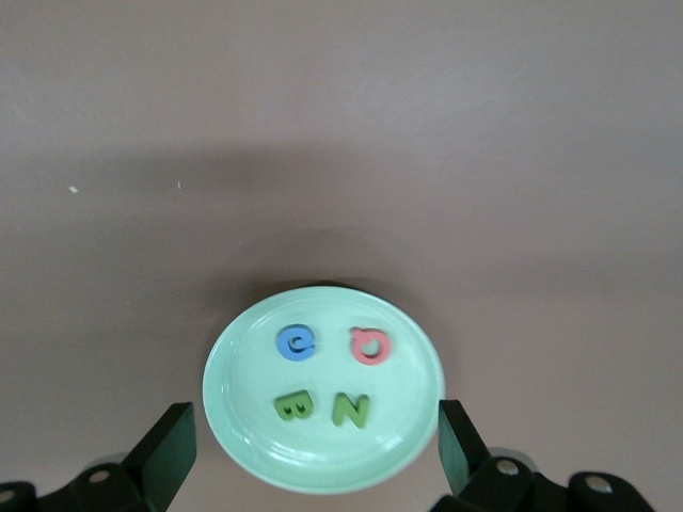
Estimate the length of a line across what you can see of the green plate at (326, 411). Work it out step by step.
Actual span ≈ 19.7 cm
Opposite edges: (203, 390), (443, 390)
Span in pixels = 443 - 203 = 240 px
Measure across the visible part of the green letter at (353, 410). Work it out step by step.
Actual span ≈ 3.1 cm
Opposite edges: (333, 409), (368, 411)
Span in pixels = sqrt((368 - 333)^2 + (411 - 409)^2) = 35 px
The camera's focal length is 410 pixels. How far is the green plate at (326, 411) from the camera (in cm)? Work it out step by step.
Depth = focal length * actual span / span in pixels = 410 * 19.7 / 240 = 33.7 cm
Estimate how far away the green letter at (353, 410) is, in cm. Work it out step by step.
Depth = focal length * actual span / span in pixels = 410 * 3.1 / 35 = 36.3 cm
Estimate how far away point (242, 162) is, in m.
0.31
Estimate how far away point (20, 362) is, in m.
0.35
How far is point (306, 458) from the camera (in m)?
0.37
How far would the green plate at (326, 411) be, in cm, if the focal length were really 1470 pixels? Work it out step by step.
Depth = focal length * actual span / span in pixels = 1470 * 19.7 / 240 = 120.7 cm
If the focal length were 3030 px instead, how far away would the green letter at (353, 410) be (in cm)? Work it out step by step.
Depth = focal length * actual span / span in pixels = 3030 * 3.1 / 35 = 268.4 cm
